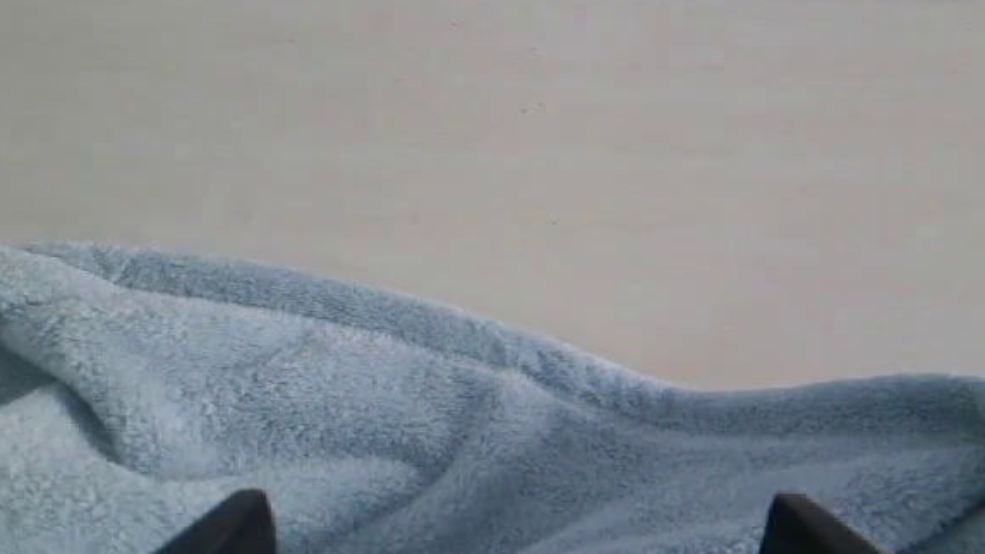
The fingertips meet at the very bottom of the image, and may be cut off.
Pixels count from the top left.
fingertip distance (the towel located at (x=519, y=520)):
0.167 metres
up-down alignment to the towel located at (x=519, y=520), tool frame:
0.089 metres down
